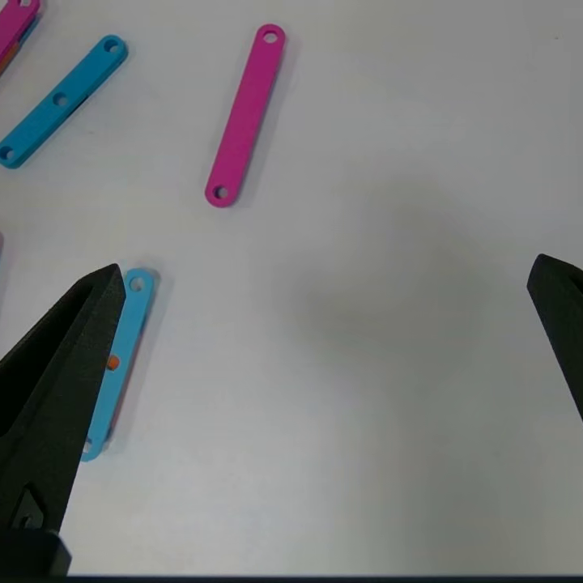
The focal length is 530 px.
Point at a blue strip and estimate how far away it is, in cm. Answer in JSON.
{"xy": [108, 55], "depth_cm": 35.5}
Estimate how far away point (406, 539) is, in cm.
30.5
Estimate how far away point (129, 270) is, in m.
0.338
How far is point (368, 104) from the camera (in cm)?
35.3
